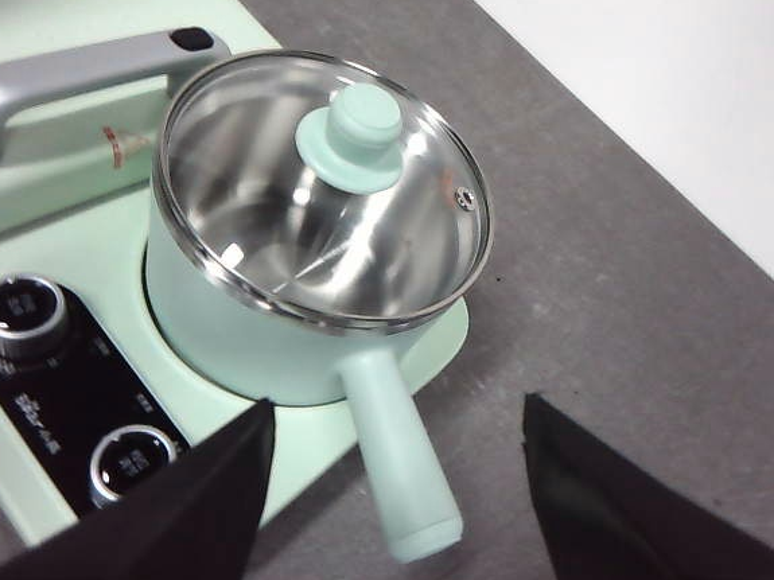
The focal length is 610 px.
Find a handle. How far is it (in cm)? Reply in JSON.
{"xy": [419, 512], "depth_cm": 23.1}
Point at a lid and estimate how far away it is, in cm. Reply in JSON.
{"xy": [323, 229], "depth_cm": 29.7}
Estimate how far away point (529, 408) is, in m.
0.115
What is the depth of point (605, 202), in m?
0.603
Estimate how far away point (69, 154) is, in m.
0.298
